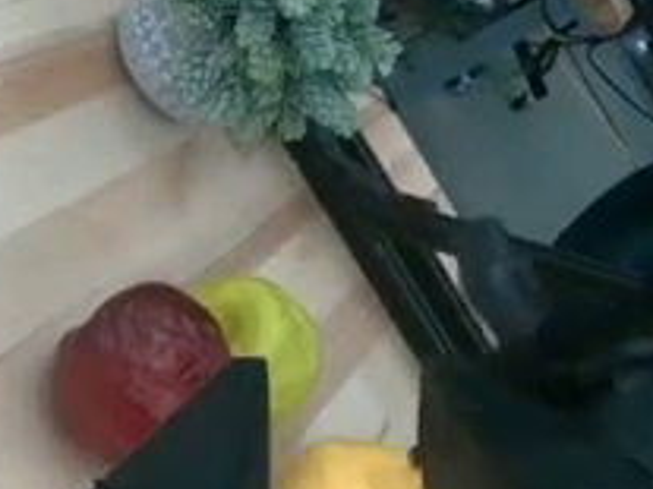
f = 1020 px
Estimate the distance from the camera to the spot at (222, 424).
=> 8.7cm
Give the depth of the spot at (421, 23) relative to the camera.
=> 64.6cm
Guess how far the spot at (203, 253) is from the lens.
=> 57.9cm
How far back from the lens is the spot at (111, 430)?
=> 41.6cm
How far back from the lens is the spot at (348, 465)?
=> 52.1cm
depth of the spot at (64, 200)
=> 50.7cm
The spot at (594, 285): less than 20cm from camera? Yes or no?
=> no
